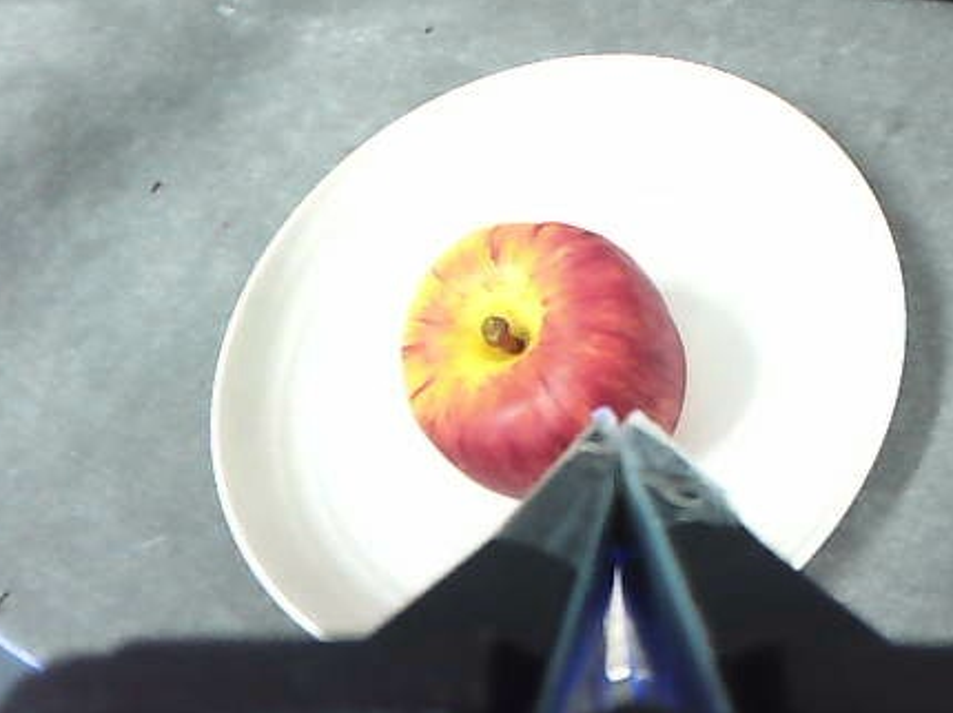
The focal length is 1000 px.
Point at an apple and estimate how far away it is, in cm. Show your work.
Pixel: (537, 324)
Endpoints: (410, 400), (658, 294)
Size in pixels = √((658 - 410)² + (400 - 294)²) = 270 px
Real size ≈ 6.4 cm
Distance = focal length · real size / size in pixels = 1000 · 6.4 / 270 = 23.7 cm
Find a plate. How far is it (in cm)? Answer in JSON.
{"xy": [759, 229], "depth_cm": 30.3}
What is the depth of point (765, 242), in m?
0.300
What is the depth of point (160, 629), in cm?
28.7
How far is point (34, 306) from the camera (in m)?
0.368
